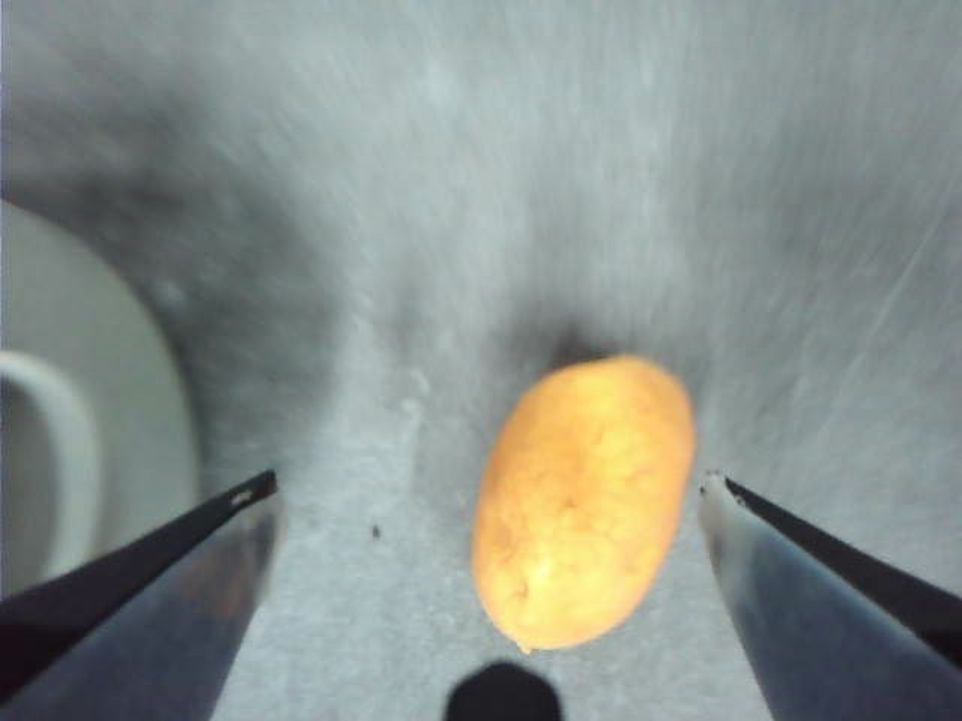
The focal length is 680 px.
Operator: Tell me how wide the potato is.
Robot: I'd put it at 5.8 cm.
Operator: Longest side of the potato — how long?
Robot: It comes to about 8.6 cm.
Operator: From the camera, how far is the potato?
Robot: The potato sits about 18.3 cm away.
